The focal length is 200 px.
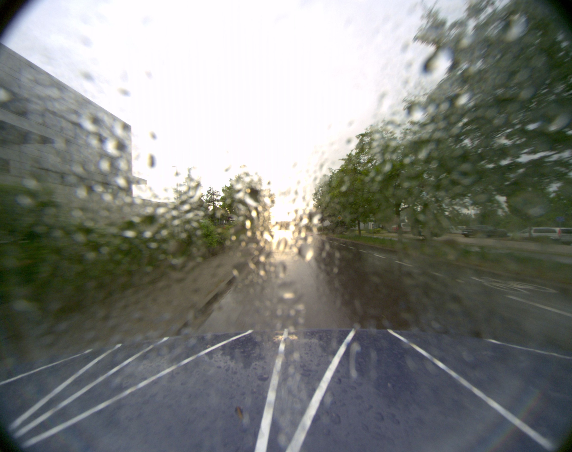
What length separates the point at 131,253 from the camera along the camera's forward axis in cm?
487

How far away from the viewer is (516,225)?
31.5m

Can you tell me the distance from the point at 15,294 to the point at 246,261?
22.3 ft

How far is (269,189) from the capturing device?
3433cm

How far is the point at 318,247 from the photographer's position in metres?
15.5

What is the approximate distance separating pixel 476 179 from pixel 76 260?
10.5 m

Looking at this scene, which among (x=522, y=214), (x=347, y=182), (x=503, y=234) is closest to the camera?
(x=347, y=182)

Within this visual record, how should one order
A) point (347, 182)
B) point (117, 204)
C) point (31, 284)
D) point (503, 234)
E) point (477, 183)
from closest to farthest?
point (31, 284) < point (477, 183) < point (347, 182) < point (117, 204) < point (503, 234)

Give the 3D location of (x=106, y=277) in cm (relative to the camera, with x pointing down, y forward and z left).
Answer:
(98, 399, 359)

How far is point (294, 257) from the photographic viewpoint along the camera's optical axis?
34.4 ft

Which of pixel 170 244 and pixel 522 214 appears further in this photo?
pixel 522 214

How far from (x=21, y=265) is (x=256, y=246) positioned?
13.2 m

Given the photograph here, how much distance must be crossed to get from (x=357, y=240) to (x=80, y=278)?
17373mm

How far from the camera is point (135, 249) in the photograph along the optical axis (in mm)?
4915

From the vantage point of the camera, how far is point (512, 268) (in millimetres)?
5830

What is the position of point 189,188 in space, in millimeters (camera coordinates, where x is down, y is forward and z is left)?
(-2777, 14086, 6812)

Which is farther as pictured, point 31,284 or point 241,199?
point 241,199

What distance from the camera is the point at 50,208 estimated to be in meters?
3.08

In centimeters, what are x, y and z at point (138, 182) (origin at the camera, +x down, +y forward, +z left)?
(-491, 2174, 1606)

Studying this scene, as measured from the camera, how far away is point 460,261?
24.7 ft

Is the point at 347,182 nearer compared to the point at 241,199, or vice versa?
the point at 347,182

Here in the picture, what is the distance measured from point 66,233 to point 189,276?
3.36 metres

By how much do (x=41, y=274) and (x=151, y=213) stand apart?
61.6 feet
